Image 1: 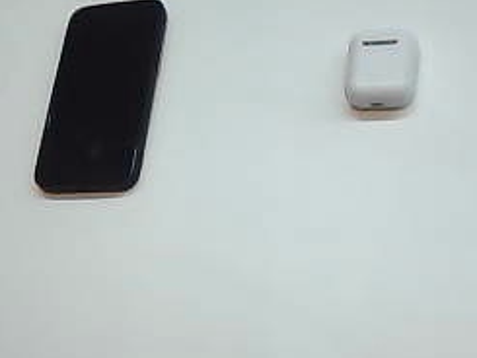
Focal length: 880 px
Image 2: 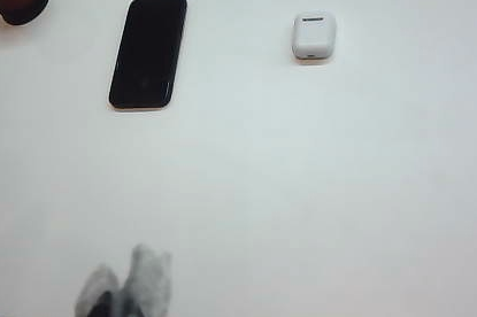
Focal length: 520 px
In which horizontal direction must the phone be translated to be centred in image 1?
Right
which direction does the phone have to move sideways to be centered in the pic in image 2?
Right
